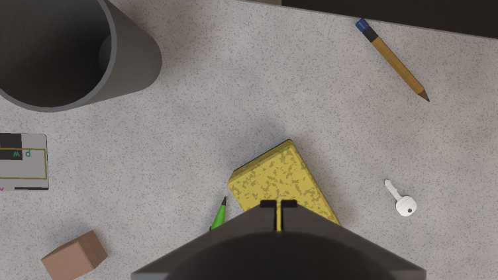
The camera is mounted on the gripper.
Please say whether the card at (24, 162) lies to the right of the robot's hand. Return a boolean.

false

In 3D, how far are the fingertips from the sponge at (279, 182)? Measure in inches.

4.9 in

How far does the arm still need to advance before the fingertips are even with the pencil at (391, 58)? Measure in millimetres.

153 mm

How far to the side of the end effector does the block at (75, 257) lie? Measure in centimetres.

17.7 cm to the left

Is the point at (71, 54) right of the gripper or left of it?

left

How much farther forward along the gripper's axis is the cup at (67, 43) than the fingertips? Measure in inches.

4.8 in

